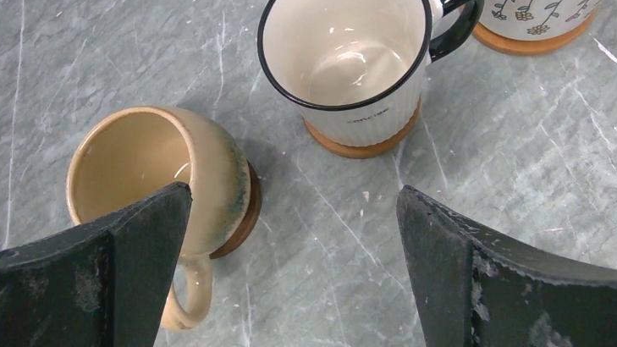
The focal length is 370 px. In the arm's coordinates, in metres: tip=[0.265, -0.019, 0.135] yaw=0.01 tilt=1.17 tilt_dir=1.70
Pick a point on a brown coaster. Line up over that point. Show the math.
Brown coaster: pixel (348, 151)
Going straight down, the gripper lands at: (341, 214)
Offset right in the picture ≈ 0.006 m
Offset up in the picture ≈ 0.044 m
Picture right, in the arm's axes = (cos(yaw), sin(yaw)) = (cos(0.01), sin(0.01)) = (1.000, 0.010)
Picture up, in the arm's axes = (-sin(yaw), cos(yaw)) = (-0.010, 1.000)
Move = offset right · picture right + offset up · picture up = 0.006 · (1.000, 0.010) + 0.044 · (-0.010, 1.000) = (0.006, 0.044) m
New position = tip + move = (0.265, -0.019) + (0.006, 0.044) = (0.271, 0.025) m
Distance to move = √(0.006² + 0.044²) = 0.044 m
Lined up before moving (within 0.02 m)? 0.044 ≥ 0.02, so no
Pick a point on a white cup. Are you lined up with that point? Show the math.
White cup: pixel (350, 14)
Going straight down, the gripper lands at: (341, 214)
Offset right in the picture ≈ 0.019 m
Offset up in the picture ≈ 0.115 m
Picture right, in the arm's axes = (cos(yaw), sin(yaw)) = (cos(0.01), sin(0.01)) = (1.000, 0.010)
Picture up, in the arm's axes = (-sin(yaw), cos(yaw)) = (-0.010, 1.000)
Move = offset right · picture right + offset up · picture up = 0.019 · (1.000, 0.010) + 0.115 · (-0.010, 1.000) = (0.018, 0.115) m
New position = tip + move = (0.265, -0.019) + (0.018, 0.115) = (0.283, 0.096) m
Distance to move = √(0.018² + 0.115²) = 0.116 m
Lined up (within 0.02 m)? 0.116 ≥ 0.02, so no
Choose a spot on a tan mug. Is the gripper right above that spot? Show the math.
Tan mug: pixel (151, 147)
Going straight down, the gripper lands at: (341, 214)
Offset right in the picture ≈ -0.125 m
Offset up in the picture ≈ 0.042 m
Picture right, in the arm's axes = (cos(yaw), sin(yaw)) = (cos(0.01), sin(0.01)) = (1.000, 0.010)
Picture up, in the arm's axes = (-sin(yaw), cos(yaw)) = (-0.010, 1.000)
Move = offset right · picture right + offset up · picture up = -0.125 · (1.000, 0.010) + 0.042 · (-0.010, 1.000) = (-0.125, 0.041) m
New position = tip + move = (0.265, -0.019) + (-0.125, 0.041) = (0.140, 0.022) m
Distance to move = √((-0.125)² + 0.041²) = 0.132 m
Lined up (within 0.02 m)? 0.132 ≥ 0.02, so no
